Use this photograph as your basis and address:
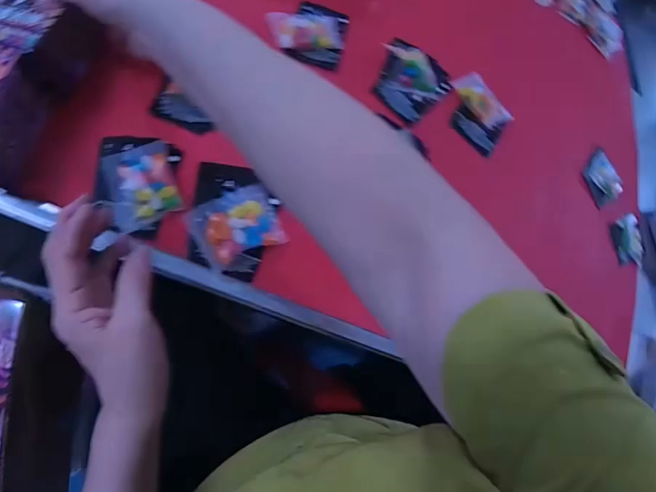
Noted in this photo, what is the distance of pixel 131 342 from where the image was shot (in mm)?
238

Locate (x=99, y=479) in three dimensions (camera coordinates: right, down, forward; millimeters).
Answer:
(-152, 157, 245)

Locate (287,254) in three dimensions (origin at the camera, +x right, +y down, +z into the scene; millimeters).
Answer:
(-36, 8, 398)

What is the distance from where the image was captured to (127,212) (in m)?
0.350

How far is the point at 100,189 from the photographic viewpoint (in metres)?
0.345

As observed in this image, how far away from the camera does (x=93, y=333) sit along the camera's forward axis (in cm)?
23.4

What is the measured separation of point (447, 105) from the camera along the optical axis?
18.42 inches

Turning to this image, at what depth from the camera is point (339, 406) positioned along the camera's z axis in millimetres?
558

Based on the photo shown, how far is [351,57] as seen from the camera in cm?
44.6

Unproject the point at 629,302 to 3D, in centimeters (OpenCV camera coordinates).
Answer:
(42.2, 6.6, 51.7)

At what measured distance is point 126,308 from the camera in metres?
0.243

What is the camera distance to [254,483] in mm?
238
